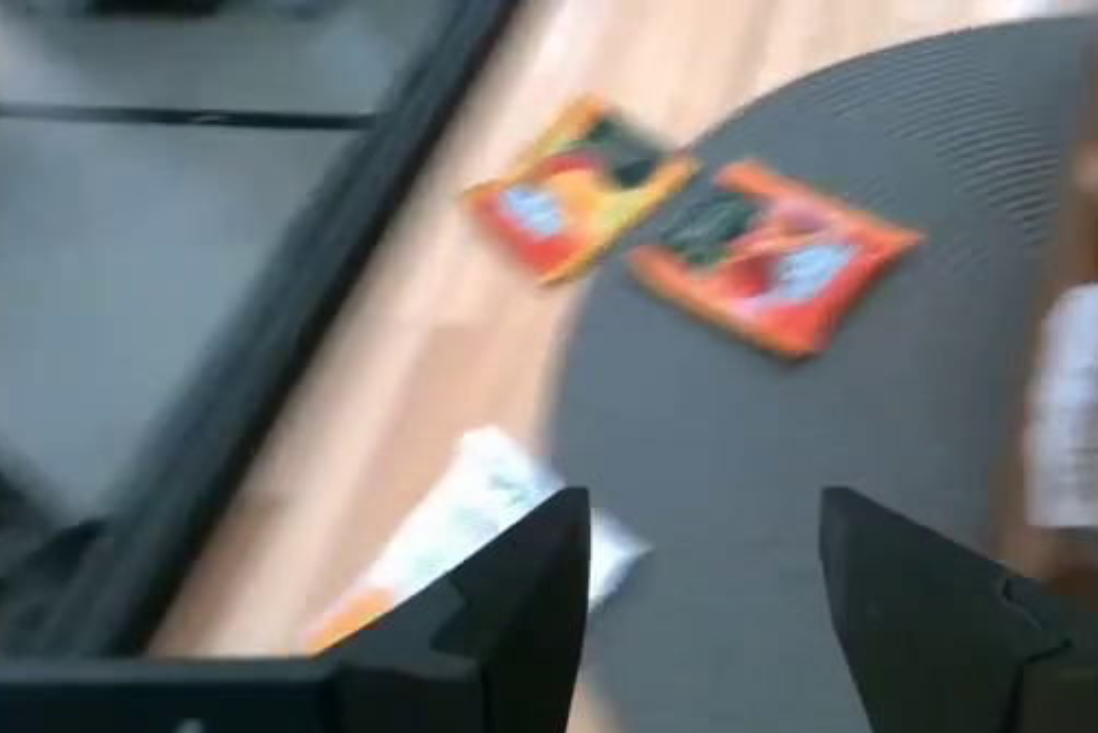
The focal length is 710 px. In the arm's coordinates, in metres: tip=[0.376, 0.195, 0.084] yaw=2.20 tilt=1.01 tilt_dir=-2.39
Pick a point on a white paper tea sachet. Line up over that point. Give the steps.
White paper tea sachet: at (495, 484)
Spot straight below the gripper: (750, 677)
Gap right in the image ≈ -0.072 m
Gap up in the image ≈ 0.060 m
Image right, in the arm's axes = (cos(yaw), sin(yaw)) = (cos(2.20), sin(2.20)) = (-0.589, 0.808)
Image up, in the arm's axes = (-sin(yaw), cos(yaw)) = (-0.808, -0.589)
Move = gap right × image right + gap up × image up = -0.072 × (-0.589, 0.808) + 0.060 × (-0.808, -0.589) = (-0.006, -0.094) m
Goal = tip + move = (0.376, 0.195) + (-0.006, -0.094) = (0.370, 0.101) m
Length of the move = √((-0.006)² + (-0.094)²) = 0.094 m
Lined up to begin with (within 0.02 m)? 0.094 ≥ 0.02, so no
